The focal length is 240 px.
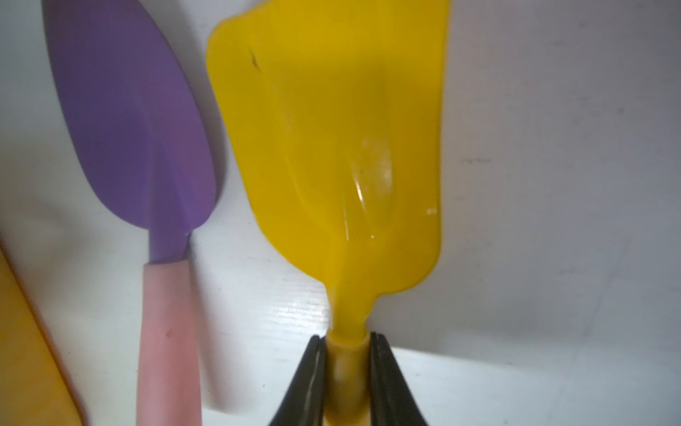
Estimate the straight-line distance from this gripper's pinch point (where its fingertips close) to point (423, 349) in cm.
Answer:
3.4

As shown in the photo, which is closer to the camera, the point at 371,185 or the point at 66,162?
the point at 371,185

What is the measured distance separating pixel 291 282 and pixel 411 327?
0.053 meters

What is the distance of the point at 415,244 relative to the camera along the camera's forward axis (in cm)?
8.4

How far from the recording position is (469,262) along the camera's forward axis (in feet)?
0.285

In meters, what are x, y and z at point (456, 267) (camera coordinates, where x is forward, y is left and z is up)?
(0.088, -0.043, -0.019)

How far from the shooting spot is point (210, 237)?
10.8cm

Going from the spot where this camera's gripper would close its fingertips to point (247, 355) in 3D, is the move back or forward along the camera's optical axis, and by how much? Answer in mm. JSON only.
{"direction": "forward", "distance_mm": 22}

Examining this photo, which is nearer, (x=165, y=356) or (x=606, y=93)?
(x=606, y=93)

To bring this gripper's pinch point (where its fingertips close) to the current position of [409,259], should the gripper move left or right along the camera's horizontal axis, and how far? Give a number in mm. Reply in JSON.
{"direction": "right", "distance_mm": 24}

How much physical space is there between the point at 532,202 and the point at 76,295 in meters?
0.226

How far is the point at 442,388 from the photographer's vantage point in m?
0.100

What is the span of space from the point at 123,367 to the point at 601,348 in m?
0.230

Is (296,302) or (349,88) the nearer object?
(349,88)

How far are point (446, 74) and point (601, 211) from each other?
63 mm

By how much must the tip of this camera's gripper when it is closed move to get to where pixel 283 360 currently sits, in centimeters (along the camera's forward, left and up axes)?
(1.8, 2.7, -1.5)

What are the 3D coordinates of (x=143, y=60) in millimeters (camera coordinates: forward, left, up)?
(89, 73, 53)

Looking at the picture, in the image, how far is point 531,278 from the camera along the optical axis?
83 millimetres

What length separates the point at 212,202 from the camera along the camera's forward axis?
10.0cm

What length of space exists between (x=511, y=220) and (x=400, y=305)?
49mm

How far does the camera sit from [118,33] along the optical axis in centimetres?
8.8

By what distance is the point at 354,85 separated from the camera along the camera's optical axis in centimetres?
6.8

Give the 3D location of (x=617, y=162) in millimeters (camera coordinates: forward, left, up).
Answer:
(71, -83, 14)

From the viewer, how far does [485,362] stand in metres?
0.094

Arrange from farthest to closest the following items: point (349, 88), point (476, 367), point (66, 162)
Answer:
point (66, 162)
point (476, 367)
point (349, 88)

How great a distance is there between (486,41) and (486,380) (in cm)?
11.4

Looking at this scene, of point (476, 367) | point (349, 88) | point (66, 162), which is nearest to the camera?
point (349, 88)
